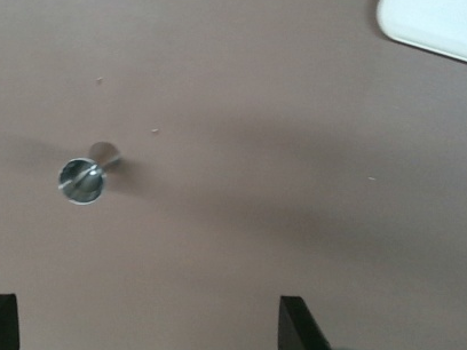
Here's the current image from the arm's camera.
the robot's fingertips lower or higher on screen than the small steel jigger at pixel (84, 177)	lower
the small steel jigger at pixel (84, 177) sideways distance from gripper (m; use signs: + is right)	-0.086
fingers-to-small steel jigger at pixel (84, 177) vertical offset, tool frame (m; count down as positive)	-0.012
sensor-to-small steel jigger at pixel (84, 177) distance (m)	0.459
